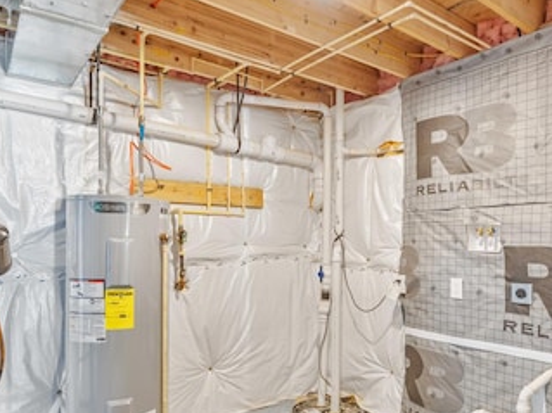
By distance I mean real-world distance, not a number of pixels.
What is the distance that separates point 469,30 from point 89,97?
8.18 ft

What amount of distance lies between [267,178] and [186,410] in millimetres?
1953

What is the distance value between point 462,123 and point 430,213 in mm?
620

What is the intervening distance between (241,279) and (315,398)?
1.29m

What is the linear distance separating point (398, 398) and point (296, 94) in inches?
104

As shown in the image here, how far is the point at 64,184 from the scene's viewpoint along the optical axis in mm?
2810

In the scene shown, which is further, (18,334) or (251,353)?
(251,353)

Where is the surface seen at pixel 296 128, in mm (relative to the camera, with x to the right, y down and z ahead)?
(200, -656, 3973)

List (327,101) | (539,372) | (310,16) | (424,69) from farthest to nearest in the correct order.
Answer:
(327,101)
(424,69)
(310,16)
(539,372)

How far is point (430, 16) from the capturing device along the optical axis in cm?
253

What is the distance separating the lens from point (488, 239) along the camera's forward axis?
2641 millimetres

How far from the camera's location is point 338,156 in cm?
363

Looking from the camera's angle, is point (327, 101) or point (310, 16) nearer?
point (310, 16)

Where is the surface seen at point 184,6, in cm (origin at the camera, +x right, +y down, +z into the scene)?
(-52, -113, 272)

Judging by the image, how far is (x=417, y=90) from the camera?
3.21m

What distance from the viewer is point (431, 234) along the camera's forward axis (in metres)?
3.00

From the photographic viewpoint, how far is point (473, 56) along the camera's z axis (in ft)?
9.31

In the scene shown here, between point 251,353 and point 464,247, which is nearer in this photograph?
point 464,247

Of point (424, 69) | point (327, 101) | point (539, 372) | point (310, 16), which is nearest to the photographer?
point (539, 372)

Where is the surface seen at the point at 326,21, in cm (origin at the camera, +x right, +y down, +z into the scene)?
(32, -109, 279)

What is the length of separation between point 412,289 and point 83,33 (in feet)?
8.23

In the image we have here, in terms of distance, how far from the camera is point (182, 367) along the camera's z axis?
312cm

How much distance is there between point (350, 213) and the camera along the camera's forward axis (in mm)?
3694
